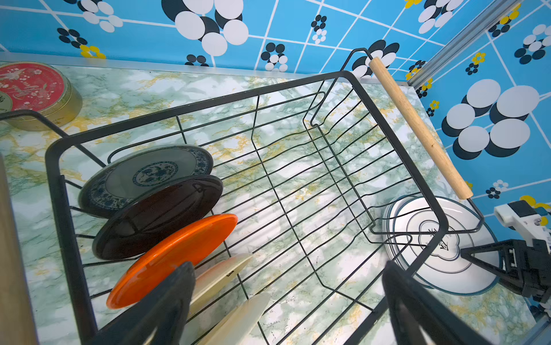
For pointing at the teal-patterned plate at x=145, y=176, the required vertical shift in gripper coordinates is down.
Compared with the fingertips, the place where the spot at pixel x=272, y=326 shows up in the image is lower.
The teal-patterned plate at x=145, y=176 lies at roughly 259 millimeters from the camera.
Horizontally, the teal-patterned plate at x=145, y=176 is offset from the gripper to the left.
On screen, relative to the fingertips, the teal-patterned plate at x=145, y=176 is higher.
